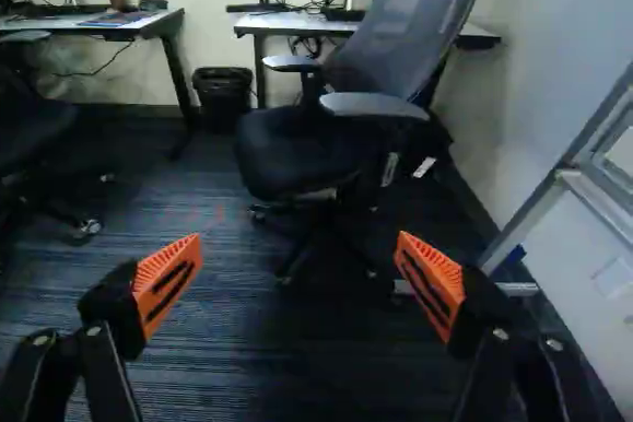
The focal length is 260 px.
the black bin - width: 1 foot
